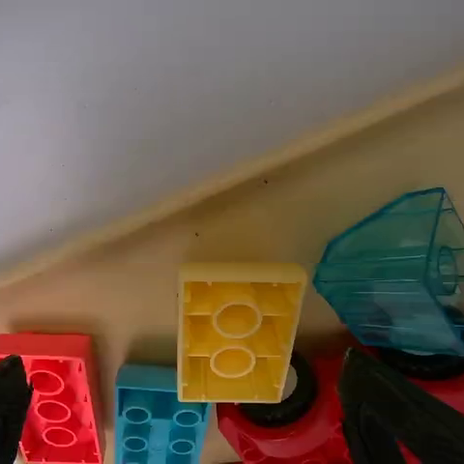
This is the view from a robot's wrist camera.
1. Let me know if the blue brick at (159, 417) or the red brick at (58, 396) is nearer to the fingertips.
blue brick
2. Which way and how far, on each of its three axes, should the hand travel to reach the yellow brick at (241, 333)? Give it in centimeters.
right 1.6 / up 0.2 / forward 1.3
